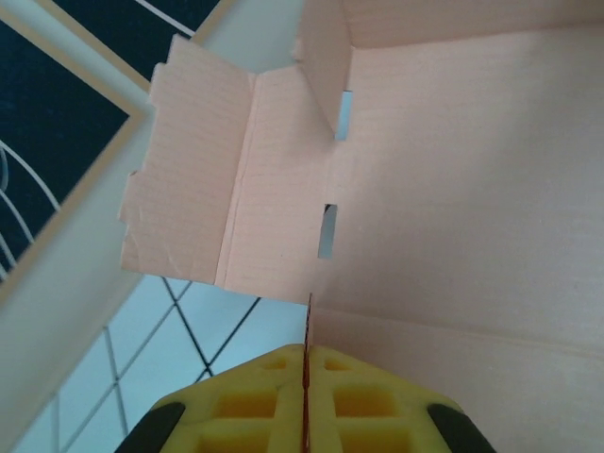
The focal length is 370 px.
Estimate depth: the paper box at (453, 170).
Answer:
4.8 inches.
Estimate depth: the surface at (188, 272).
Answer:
5.7 inches.
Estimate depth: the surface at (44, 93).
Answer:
14.6 inches.
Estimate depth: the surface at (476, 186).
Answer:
4.7 inches.
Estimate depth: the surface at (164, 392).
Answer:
12.5 inches.
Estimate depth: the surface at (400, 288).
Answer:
4.8 inches.
